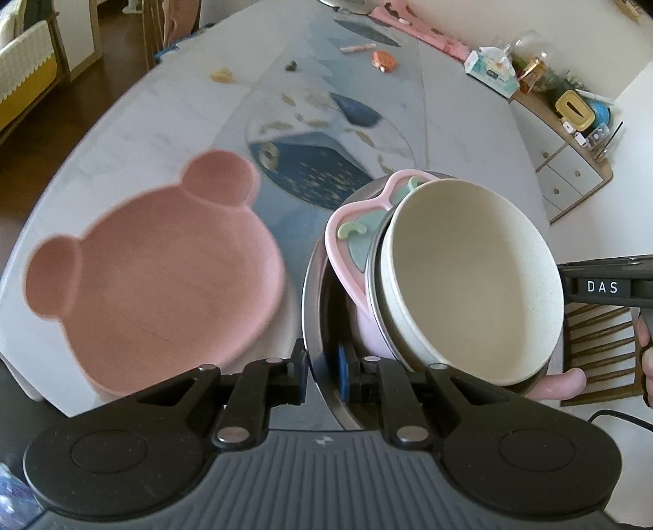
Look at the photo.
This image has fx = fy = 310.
Measure how far the steel bowl located at (312,285) and the blue patterned mat located at (318,171) are from each other. Report lengths in cm. Digits only.
Answer:
25.7
whats closer to the camera the steel bowl located at (312,285) or the blue patterned mat located at (318,171)
Answer:
steel bowl
What's the as-the-crow-flies distance from the surface at (199,338) to the cream bowl located at (473,281)? Report lengths in cm. Digits only.
Answer:
20.9
closest to cam between the cream bowl located at (473,281) and the pink bear-shaped plate located at (163,277)?
Answer:
cream bowl
Is the camera more than 50 centimeters away from the cabinet located at (571,171)? Reply YES or NO.
Answer:
YES
does the camera sit more than 20 centimeters from the pink handled bowl located at (347,241)
Reply YES or NO.
Answer:
NO
please estimate depth for the surface at (456,381)
Report lengths in cm. Digits only.
Answer:
8.2
Find which of the tissue box located at (492,73) and the surface at (77,157) lies farther from the camera.
Answer:
tissue box located at (492,73)
